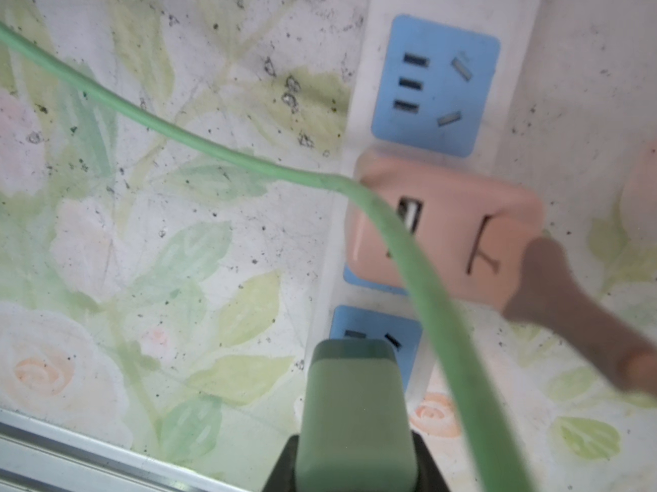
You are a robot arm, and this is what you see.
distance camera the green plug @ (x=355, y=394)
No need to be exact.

Roughly 83 mm

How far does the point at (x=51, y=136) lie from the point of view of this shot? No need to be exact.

Roughly 152 mm

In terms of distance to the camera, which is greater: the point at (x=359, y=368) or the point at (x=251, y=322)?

The point at (x=251, y=322)

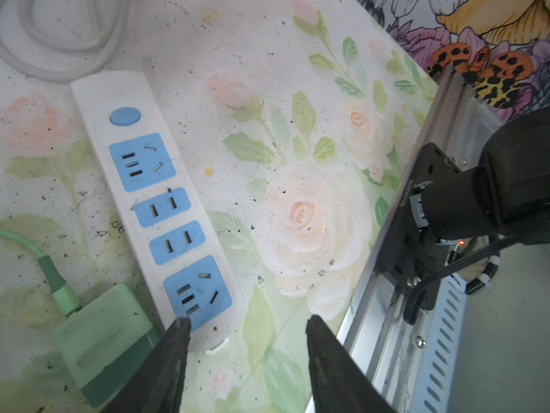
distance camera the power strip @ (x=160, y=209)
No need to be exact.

Roughly 146 mm

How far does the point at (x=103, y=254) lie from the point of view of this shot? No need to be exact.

Roughly 149 mm

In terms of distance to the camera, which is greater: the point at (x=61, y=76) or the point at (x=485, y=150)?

The point at (x=485, y=150)

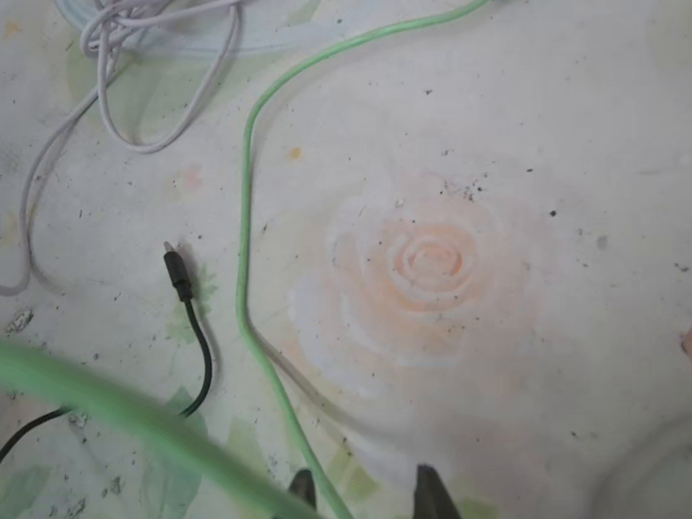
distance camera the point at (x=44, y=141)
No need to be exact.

Roughly 273 mm

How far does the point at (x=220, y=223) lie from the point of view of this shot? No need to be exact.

Roughly 207 mm

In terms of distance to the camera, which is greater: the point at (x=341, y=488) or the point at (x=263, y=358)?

The point at (x=263, y=358)

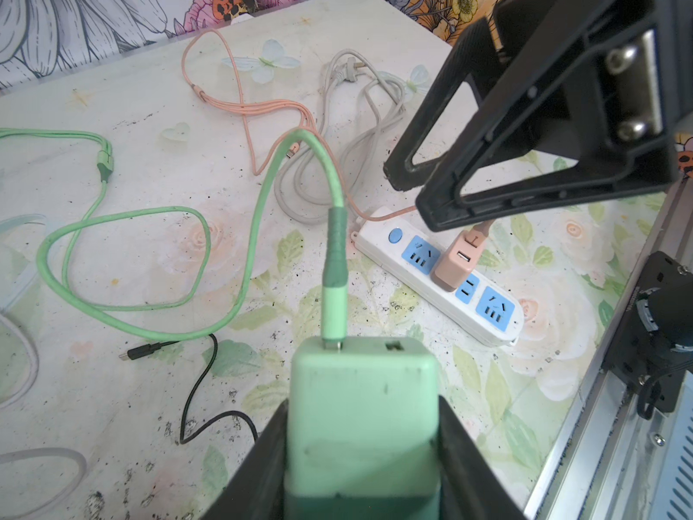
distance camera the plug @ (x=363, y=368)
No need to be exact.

Roughly 76 mm

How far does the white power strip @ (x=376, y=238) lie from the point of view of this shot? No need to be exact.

Roughly 314 mm

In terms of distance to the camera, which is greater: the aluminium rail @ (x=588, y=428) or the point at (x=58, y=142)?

The point at (x=58, y=142)

